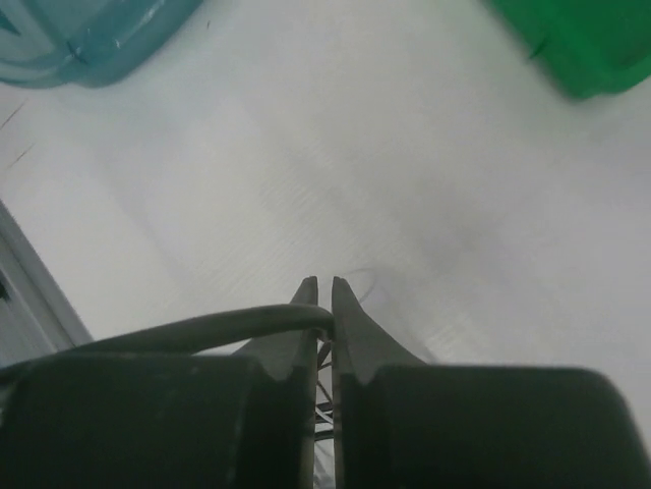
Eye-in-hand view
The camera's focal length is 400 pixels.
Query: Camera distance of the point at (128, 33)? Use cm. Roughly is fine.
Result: The camera is 30 centimeters from the point at (128, 33).
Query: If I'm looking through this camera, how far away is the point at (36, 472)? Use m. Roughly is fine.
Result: Looks like 0.03 meters.
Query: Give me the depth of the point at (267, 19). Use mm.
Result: Approximately 353 millimeters.
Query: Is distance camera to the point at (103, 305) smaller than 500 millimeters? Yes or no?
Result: yes
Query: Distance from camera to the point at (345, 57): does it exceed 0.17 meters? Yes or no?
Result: yes
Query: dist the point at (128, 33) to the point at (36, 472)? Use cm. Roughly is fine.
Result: They're about 35 centimeters apart.
